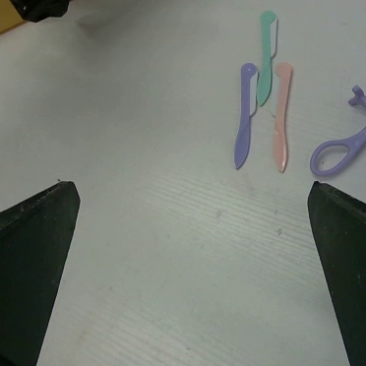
Query: Is the gripper going to be short of the purple stick seen at (x=245, y=130) even after moving 300mm in the direction it points? True or false?
Result: False
Query: Forward gap along the gripper's pointing direction between gripper tips and the pink stick seen at (x=281, y=118) in millimetres? Tell me briefly.
Result: That'd be 155mm.
Query: On which side, left or right, of the fingers is the pink stick seen at (x=281, y=118)? Tell me briefly.
Result: Confirmed: right.
